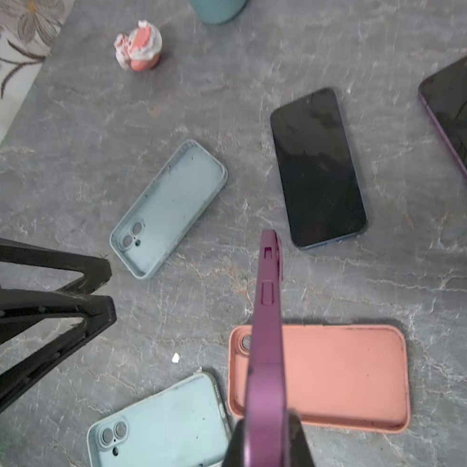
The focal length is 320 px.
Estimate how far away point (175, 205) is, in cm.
36.4
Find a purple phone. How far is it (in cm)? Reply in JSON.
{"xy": [268, 327], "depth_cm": 8.6}
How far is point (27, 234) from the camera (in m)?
0.446
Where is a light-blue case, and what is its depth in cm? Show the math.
Position in the image: (169, 209)
Opposite edges: (124, 263), (211, 154)
Size in the image = sqrt((211 - 124)**2 + (263 - 154)**2) = 139 px
Real size ~ 15.4 cm
Depth = focal length * real size / size in the image = 320 * 15.4 / 139 = 35.5 cm
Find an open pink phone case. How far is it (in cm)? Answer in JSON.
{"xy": [332, 376], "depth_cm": 26.8}
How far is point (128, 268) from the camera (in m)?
0.360
